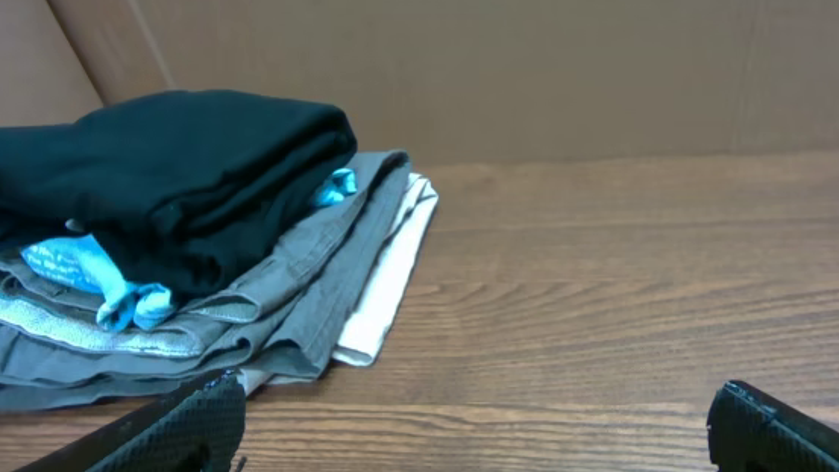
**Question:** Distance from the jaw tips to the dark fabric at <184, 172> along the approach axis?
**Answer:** 0.229 metres

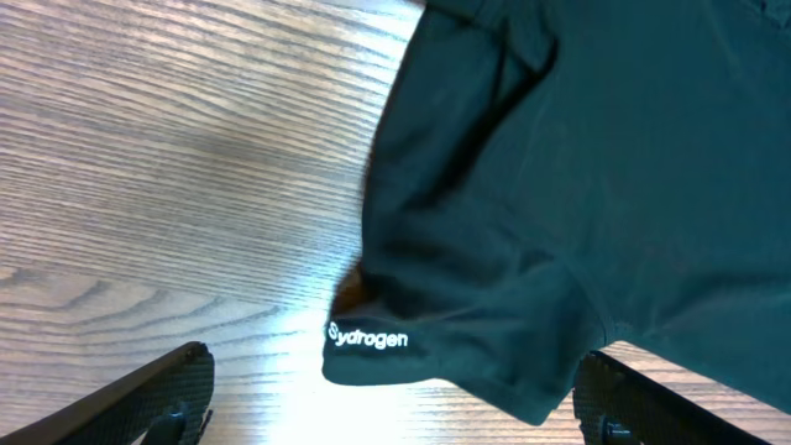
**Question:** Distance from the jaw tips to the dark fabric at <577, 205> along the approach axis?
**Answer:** 0.144 metres

